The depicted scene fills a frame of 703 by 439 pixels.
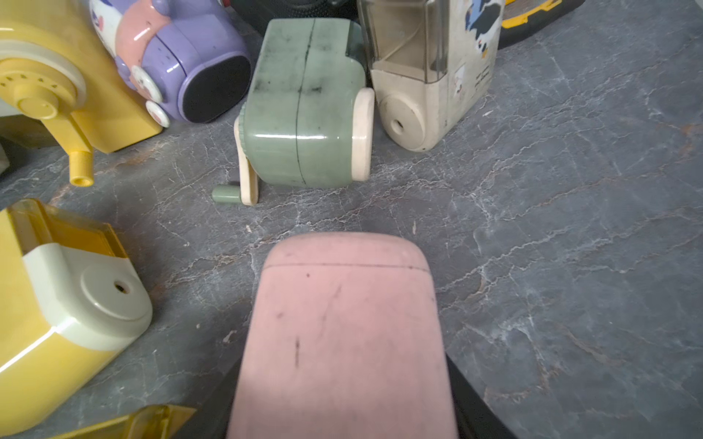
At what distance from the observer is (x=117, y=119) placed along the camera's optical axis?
168mm

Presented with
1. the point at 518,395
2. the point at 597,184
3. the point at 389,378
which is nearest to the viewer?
the point at 389,378

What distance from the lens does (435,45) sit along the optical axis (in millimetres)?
113

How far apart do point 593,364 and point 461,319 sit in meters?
0.065

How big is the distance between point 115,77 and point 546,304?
287 mm

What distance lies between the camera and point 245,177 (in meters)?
0.156

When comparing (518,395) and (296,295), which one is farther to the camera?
(518,395)

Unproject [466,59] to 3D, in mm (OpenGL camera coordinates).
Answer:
(63, 76, -129)

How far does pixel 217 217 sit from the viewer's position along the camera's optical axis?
167mm

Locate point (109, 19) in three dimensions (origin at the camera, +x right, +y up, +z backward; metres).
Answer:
(-0.134, 0.103, -0.139)

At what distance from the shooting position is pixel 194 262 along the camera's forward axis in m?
0.158

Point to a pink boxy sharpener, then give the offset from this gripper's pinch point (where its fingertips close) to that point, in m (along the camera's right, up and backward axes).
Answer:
(341, 323), offset (-0.002, 0.023, 0.029)

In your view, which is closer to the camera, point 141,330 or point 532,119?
point 141,330

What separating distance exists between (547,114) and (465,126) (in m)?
0.059

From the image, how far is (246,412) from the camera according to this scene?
0.191ft

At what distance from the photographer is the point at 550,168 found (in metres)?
0.163

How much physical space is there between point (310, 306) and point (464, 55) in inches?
5.33

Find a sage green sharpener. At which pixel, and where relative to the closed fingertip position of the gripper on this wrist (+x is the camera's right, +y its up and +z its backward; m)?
[304,113], offset (-0.021, 0.097, -0.026)

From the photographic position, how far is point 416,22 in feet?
0.367
